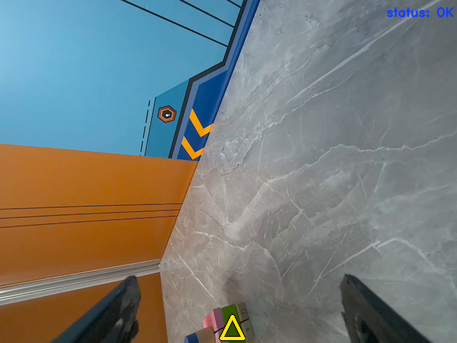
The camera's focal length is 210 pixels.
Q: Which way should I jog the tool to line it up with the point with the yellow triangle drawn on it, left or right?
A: left
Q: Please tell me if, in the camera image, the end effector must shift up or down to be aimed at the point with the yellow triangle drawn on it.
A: down
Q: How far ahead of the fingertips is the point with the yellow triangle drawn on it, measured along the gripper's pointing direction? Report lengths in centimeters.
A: 14.0cm
